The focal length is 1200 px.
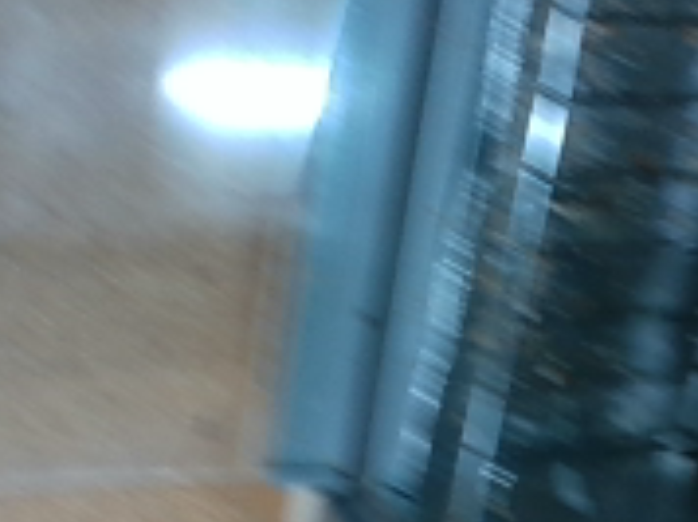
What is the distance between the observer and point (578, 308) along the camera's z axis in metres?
0.362

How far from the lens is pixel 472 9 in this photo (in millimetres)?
299

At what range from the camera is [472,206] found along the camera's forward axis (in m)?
0.316

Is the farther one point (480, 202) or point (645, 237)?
point (645, 237)

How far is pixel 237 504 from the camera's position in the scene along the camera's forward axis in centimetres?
43.2

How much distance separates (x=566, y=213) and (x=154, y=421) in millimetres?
157

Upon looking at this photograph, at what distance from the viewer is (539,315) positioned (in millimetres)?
358

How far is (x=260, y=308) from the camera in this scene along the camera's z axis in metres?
0.406

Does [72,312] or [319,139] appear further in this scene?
[72,312]

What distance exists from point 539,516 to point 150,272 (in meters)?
0.144

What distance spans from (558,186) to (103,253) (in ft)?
0.467

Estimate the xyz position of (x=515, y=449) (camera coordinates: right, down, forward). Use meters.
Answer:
(0.052, 0.058, 0.369)

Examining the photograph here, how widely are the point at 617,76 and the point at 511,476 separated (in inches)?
4.78

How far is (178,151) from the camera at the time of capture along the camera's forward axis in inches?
14.77

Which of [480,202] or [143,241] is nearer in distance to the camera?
[480,202]

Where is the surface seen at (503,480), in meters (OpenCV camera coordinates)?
(0.046, 0.065, 0.353)

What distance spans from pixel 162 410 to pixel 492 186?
0.150 metres

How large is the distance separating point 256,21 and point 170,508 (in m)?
0.172

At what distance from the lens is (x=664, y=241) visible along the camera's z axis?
364mm

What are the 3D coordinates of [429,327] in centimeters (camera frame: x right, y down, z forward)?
(2.2, 1.8, 32.5)

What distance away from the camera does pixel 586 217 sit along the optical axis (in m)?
0.352
